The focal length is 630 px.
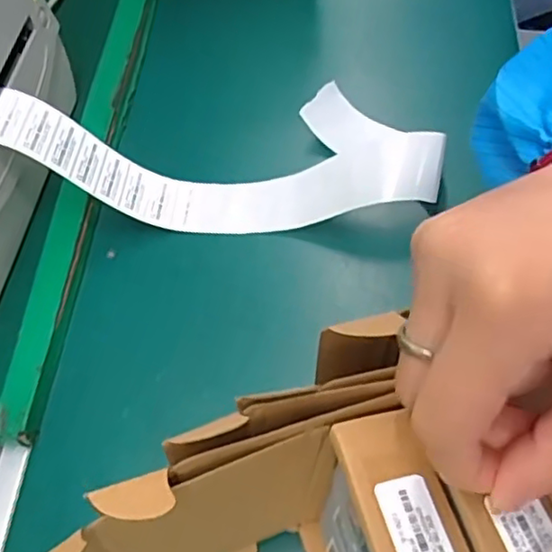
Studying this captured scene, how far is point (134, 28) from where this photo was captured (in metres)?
0.501

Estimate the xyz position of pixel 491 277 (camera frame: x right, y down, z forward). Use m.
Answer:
(0.049, 0.000, 0.146)

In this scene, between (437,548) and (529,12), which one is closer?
(437,548)

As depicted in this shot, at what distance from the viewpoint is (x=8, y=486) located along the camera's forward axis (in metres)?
0.348

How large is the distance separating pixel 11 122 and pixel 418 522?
31.0 centimetres

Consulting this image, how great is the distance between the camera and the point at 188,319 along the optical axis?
420 mm

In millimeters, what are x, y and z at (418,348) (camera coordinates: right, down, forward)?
(38, 20, 171)

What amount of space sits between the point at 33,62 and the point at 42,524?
0.286 metres

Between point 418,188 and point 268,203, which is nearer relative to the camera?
point 418,188

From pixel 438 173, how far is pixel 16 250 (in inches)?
10.30

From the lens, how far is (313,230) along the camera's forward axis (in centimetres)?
40.4

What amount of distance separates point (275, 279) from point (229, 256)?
3.4 cm

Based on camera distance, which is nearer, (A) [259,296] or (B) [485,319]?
(B) [485,319]

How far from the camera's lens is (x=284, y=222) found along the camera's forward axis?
405 millimetres

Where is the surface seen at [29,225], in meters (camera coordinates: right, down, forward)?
(-0.156, -0.032, 0.394)

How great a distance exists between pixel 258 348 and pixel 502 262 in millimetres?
283

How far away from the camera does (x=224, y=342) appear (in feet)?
1.378

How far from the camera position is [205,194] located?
1.404 feet

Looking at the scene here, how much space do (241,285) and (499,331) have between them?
0.283 m

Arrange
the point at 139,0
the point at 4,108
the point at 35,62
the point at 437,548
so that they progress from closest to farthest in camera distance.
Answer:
the point at 437,548 < the point at 4,108 < the point at 35,62 < the point at 139,0

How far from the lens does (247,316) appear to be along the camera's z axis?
0.420 metres

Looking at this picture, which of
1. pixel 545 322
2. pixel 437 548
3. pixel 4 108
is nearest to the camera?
pixel 545 322

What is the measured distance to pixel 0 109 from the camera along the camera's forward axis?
36.3 cm
